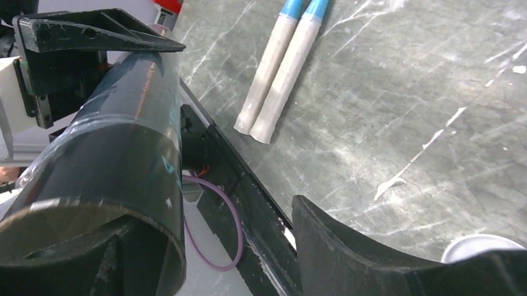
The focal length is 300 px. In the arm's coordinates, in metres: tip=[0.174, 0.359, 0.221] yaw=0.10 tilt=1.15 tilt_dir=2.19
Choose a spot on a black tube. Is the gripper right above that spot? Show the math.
Black tube: at (105, 171)
Where the gripper would land: (230, 199)
Gap right in the image ≈ 0.011 m (as if seen from straight overhead; perspective puts the point's pixel left of the landing spot)
Gap up in the image ≈ 0.014 m
Image right, in the arm's axes = (cos(yaw), sin(yaw)) = (cos(0.10), sin(0.10)) = (0.995, 0.100)
Image up, in the arm's axes = (-sin(yaw), cos(yaw)) = (-0.100, 0.995)
Move = gap right × image right + gap up × image up = 0.011 × (0.995, 0.100) + 0.014 × (-0.100, 0.995) = (0.010, 0.015) m
New position = tip + move = (0.174, 0.359) + (0.010, 0.015) = (0.184, 0.374) m
Length of the move = √(0.010² + 0.015²) = 0.018 m
Lined up (within 0.02 m)? 0.018 < 0.02, so yes
